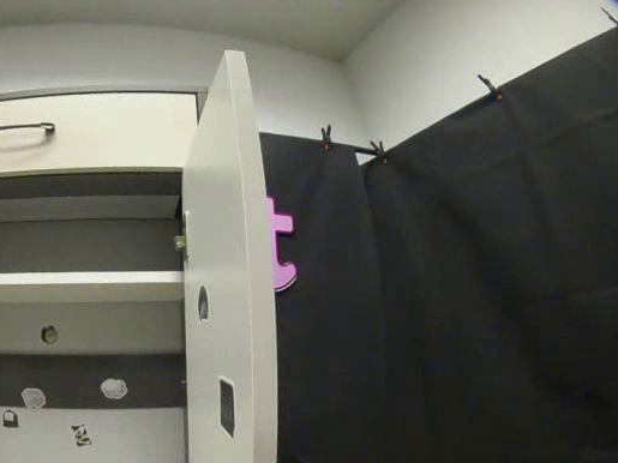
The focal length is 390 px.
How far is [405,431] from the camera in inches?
40.42

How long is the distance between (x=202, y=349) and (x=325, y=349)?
2.562 feet

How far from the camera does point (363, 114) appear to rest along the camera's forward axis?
241.8cm

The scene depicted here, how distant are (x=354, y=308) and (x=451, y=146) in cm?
65.3

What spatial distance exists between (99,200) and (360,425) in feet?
3.274

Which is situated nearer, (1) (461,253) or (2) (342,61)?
(1) (461,253)

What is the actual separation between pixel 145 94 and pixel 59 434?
0.750m

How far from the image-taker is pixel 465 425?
88.7 centimetres

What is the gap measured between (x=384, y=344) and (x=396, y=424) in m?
0.290

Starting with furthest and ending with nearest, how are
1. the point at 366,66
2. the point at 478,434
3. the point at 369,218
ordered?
1. the point at 366,66
2. the point at 369,218
3. the point at 478,434

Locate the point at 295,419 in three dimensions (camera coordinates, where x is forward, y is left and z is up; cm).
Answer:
(93.1, 0.6, -56.5)

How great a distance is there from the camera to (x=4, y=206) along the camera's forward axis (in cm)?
52.3

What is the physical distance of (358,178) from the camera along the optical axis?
1.370m

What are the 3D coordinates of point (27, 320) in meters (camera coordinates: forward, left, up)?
(0.584, 0.546, -0.187)

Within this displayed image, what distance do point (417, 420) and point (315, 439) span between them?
0.329 meters

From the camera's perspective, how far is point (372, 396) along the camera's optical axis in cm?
108.2

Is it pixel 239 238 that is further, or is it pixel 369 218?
pixel 369 218

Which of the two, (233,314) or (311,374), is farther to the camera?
(311,374)

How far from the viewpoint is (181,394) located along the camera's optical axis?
0.678 metres

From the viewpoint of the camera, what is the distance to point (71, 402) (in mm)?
570

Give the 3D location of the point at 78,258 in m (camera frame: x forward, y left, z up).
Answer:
(0.664, 0.454, -0.050)

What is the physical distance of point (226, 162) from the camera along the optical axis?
0.273m

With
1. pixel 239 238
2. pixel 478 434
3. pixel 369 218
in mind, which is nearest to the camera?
pixel 239 238
